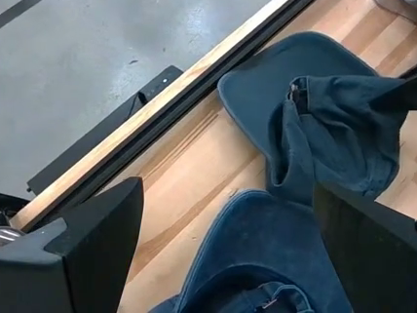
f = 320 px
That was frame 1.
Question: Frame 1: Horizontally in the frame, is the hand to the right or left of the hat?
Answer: Left.

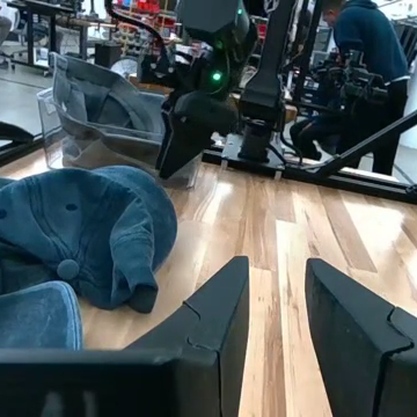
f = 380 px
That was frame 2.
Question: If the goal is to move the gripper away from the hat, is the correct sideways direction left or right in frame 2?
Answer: Right.

